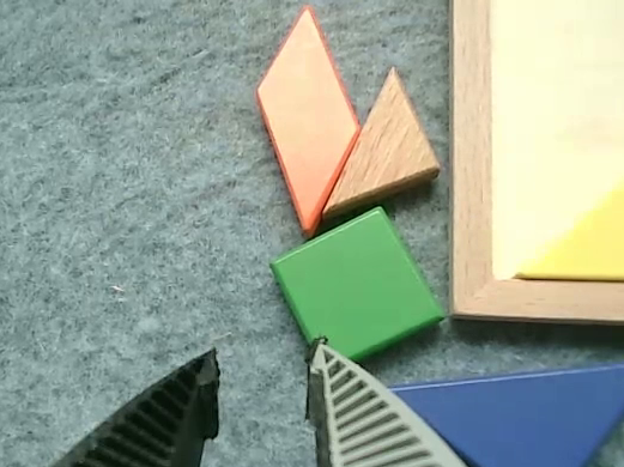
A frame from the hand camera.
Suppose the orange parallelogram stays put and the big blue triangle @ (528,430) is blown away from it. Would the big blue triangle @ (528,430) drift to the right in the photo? Yes.
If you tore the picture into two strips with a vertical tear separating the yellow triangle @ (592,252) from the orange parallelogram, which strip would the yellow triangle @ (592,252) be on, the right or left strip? Right.
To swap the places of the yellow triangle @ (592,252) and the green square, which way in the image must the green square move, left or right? Right.
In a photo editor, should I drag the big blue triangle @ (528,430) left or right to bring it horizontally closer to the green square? Left.
